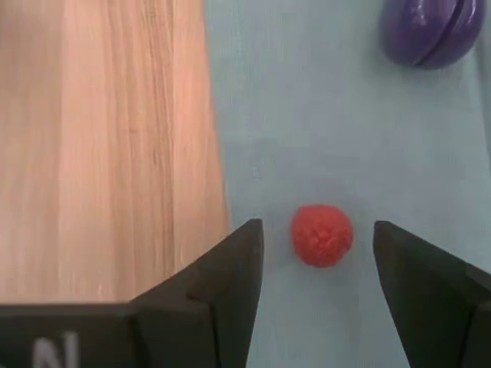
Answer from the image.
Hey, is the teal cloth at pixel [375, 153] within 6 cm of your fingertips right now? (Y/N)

Y

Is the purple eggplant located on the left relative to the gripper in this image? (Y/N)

N

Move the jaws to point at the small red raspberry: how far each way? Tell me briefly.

Roughly 0.2 cm to the left and 0.2 cm up.

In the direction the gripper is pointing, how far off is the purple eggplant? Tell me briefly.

Close to 2.2 cm.

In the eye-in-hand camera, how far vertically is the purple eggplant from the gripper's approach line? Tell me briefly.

About 6.4 cm up.

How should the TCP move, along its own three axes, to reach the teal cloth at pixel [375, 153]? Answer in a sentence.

The hand-frame displacement from the fingertips to the teal cloth at pixel [375, 153] is 2.2 cm to the right, 2.0 cm up and 3.0 cm forward.

